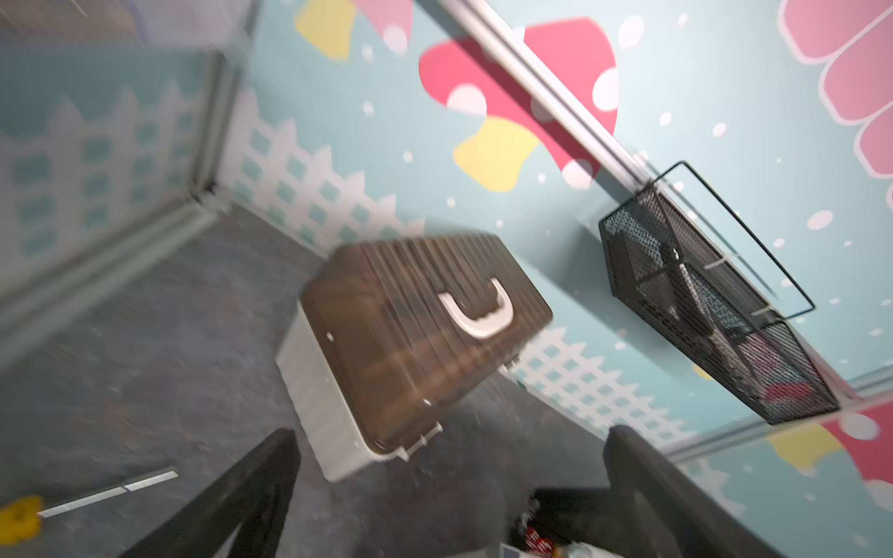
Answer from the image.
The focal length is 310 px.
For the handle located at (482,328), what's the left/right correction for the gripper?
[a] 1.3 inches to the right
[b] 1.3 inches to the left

a

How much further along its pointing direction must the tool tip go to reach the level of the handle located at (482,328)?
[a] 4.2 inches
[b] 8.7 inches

b

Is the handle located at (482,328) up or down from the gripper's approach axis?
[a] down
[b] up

a

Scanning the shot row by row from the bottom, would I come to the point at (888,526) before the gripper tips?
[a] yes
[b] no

a

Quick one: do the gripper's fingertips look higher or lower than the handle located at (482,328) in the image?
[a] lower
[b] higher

a

